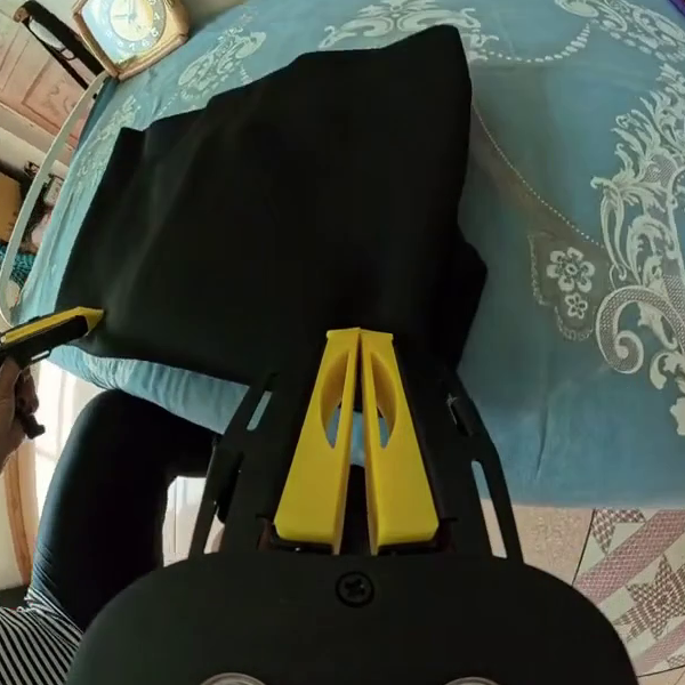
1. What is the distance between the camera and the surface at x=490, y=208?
24.6 centimeters or so.
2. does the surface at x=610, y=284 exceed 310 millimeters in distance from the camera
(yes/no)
no
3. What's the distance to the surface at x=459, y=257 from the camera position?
That's 22.4 centimeters.
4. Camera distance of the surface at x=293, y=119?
27.1 centimeters or so.
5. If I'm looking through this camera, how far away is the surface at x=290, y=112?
Estimated at 27.3 centimeters.
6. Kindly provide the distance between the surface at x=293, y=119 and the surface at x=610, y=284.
Best guess: 32.2 centimeters.
